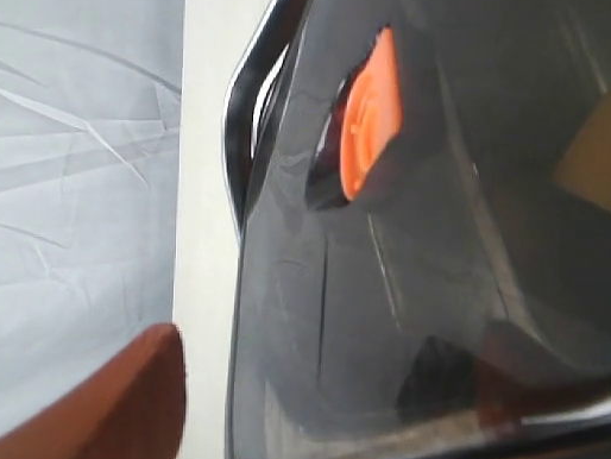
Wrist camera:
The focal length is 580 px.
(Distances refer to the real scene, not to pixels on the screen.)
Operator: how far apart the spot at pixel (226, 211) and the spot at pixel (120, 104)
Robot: 20.8 centimetres
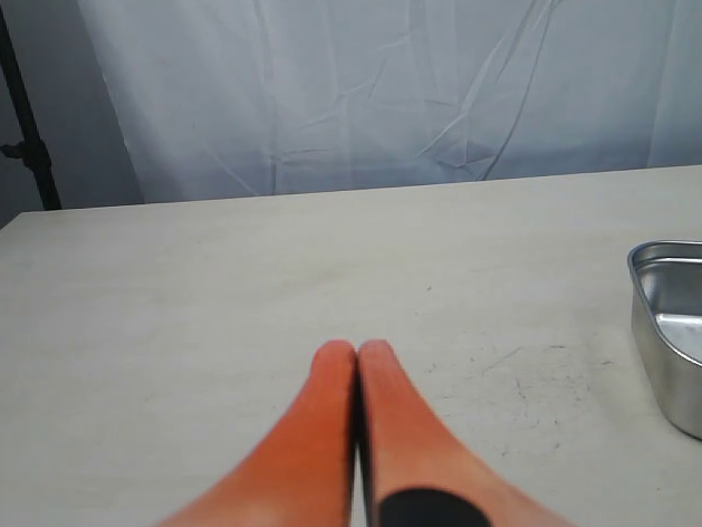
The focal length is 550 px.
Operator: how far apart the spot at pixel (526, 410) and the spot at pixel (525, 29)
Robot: 48.4 centimetres
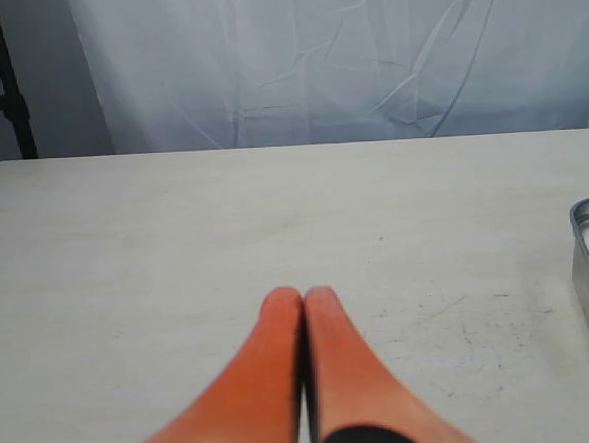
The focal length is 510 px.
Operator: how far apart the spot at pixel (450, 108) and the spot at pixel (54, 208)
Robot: 53.6 centimetres
